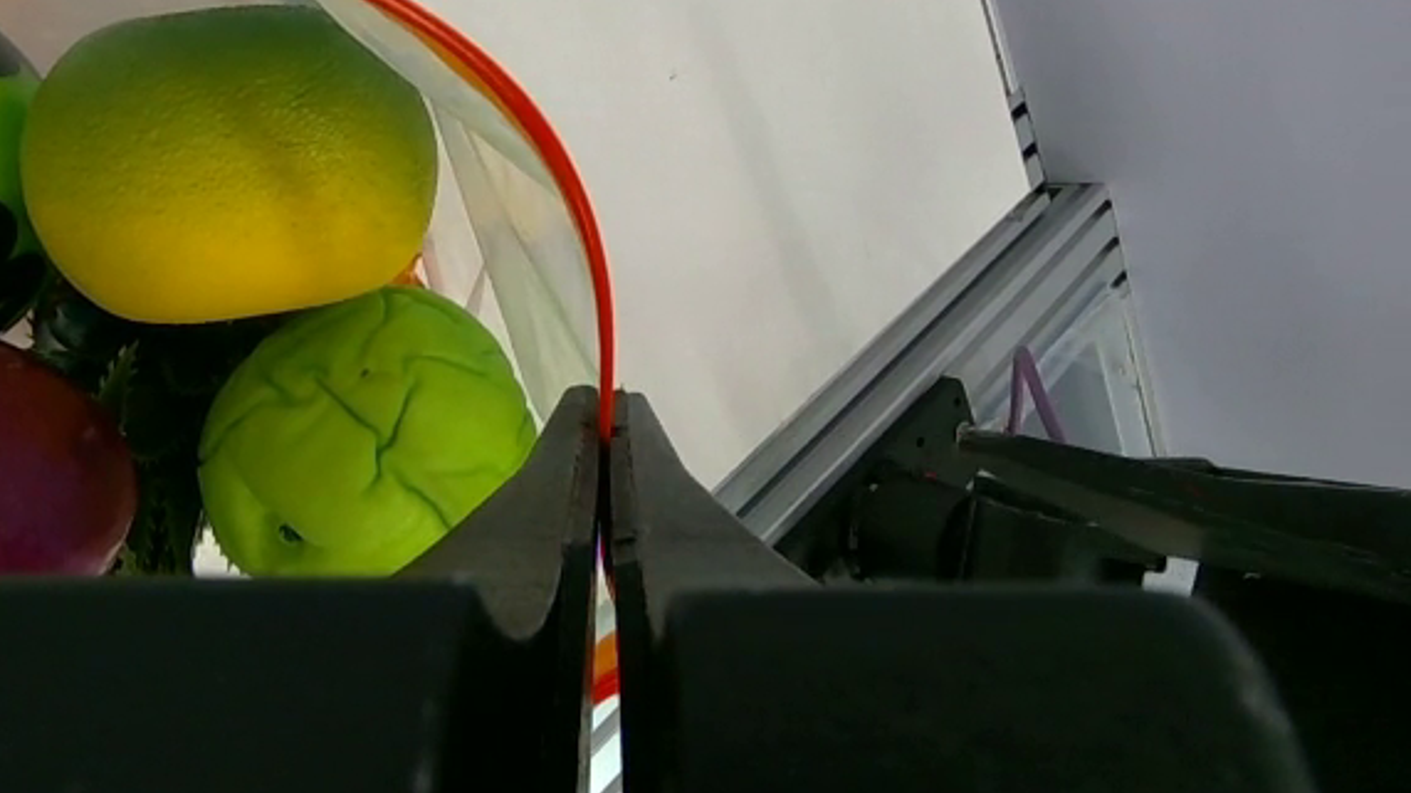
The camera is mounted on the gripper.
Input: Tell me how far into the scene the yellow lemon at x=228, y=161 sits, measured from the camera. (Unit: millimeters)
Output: 165
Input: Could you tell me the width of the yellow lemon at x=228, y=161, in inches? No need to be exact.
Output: 3
